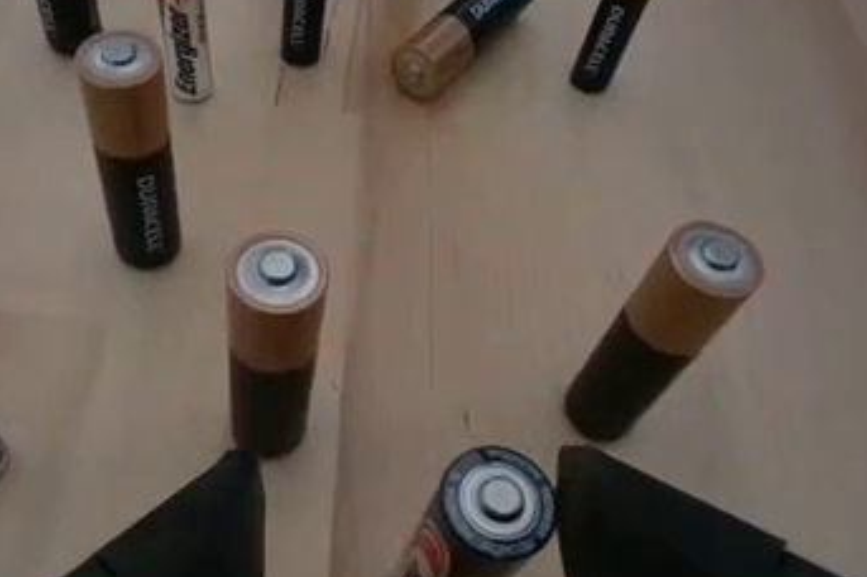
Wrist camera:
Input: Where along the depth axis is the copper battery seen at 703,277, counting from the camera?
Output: 11.8 cm
